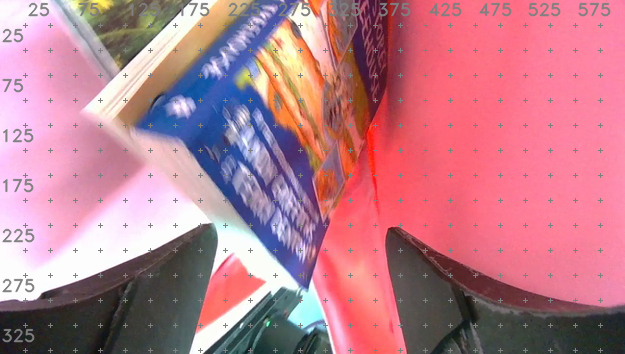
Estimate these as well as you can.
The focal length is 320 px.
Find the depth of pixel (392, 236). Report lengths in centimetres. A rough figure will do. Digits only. 13
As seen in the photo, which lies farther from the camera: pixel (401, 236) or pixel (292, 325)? pixel (292, 325)
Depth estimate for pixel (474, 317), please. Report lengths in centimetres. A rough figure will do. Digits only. 7
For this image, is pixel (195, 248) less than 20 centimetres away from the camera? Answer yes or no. yes
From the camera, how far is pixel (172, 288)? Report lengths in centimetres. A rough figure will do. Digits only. 10
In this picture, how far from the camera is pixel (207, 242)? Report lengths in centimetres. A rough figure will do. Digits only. 13
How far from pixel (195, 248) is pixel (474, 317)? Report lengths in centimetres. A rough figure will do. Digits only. 10
